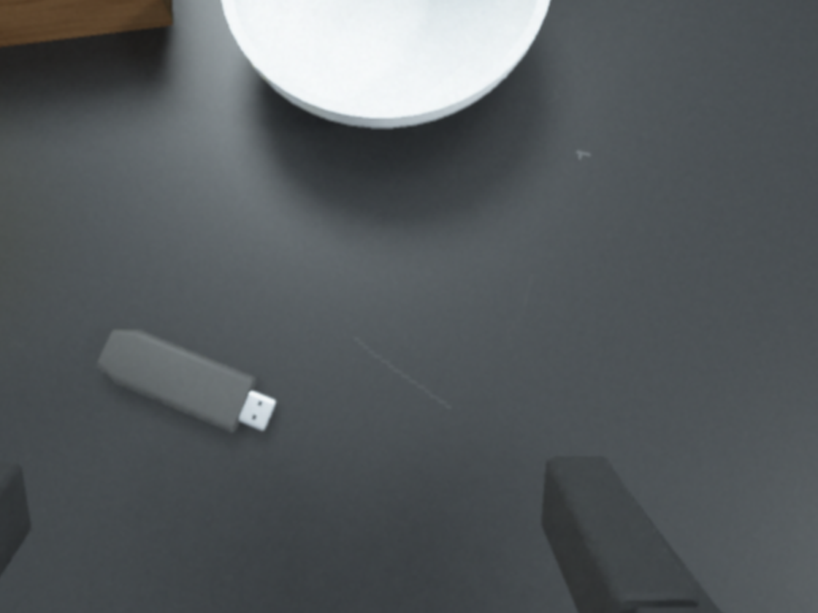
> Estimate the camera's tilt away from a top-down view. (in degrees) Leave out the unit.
12
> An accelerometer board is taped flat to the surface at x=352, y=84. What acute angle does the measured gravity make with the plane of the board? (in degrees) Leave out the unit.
90
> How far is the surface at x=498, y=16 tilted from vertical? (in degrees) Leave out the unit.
50
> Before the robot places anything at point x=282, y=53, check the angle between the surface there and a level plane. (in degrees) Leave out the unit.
40
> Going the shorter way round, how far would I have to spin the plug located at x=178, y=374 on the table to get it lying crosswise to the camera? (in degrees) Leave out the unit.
21
